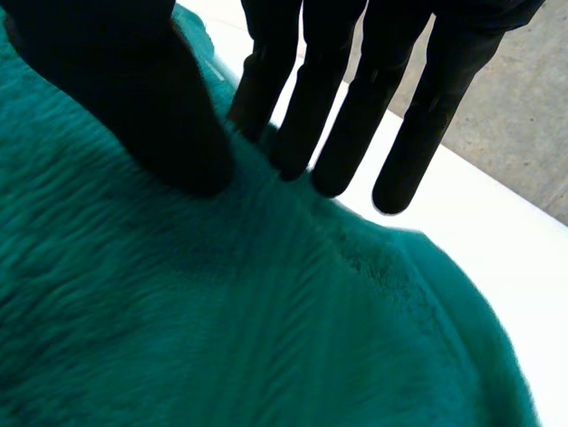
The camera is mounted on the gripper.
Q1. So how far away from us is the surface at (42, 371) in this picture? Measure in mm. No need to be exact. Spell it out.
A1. Seventy-one millimetres.

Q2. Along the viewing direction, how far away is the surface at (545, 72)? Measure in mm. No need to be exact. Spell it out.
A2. Four hundred sixty millimetres.

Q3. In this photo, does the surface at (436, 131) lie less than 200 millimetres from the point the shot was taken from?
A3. Yep.

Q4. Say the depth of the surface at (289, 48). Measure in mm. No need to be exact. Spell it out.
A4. One hundred twenty-seven millimetres.

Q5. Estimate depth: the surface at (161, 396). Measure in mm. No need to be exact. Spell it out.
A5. Seventy-six millimetres.

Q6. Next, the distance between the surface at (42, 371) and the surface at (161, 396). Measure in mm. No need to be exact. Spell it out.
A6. Twenty-four millimetres.

